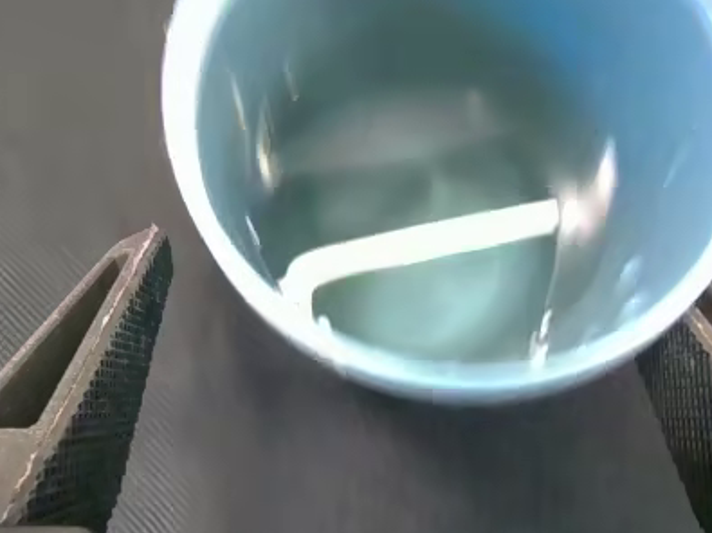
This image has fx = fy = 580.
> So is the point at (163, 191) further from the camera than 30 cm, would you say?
Nope.
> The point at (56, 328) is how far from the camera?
From the lens, the point at (56, 328) is about 9.2 cm away.
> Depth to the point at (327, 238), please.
The distance from the camera to the point at (327, 238) is 15.0 cm.
